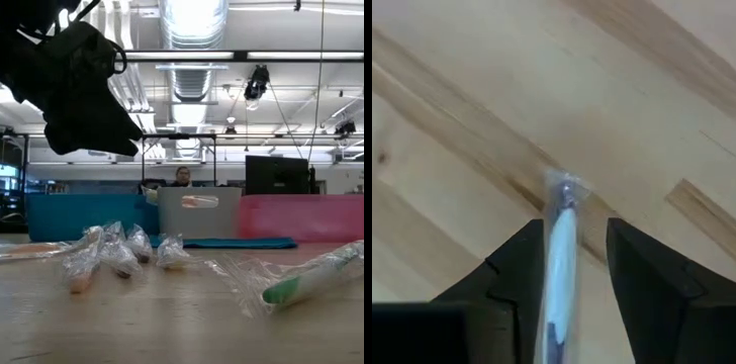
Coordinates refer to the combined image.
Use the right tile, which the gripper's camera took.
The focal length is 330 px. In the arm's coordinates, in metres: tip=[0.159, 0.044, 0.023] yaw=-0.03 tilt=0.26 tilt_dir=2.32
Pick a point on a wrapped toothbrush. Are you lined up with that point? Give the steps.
Wrapped toothbrush: pixel (560, 243)
Going straight down, the gripper lands at: (590, 209)
Error right in the image ≈ -0.013 m
Error up in the image ≈ -0.014 m
Image right, in the arm's axes = (cos(yaw), sin(yaw)) = (cos(-0.03), sin(-0.03)) = (1.000, -0.030)
Image up, in the arm's axes = (-sin(yaw), cos(yaw)) = (0.030, 1.000)
Move = error right · image right + error up · image up = -0.013 · (1.000, -0.030) + (-0.014) · (0.030, 1.000) = (-0.013, -0.014) m
Target = tip + move = (0.159, 0.044) + (-0.013, -0.014) = (0.146, 0.030) m
Distance to move = √((-0.013)² + (-0.014)²) = 0.019 m
Lined up (within 0.02 m)? 0.019 < 0.02, so yes
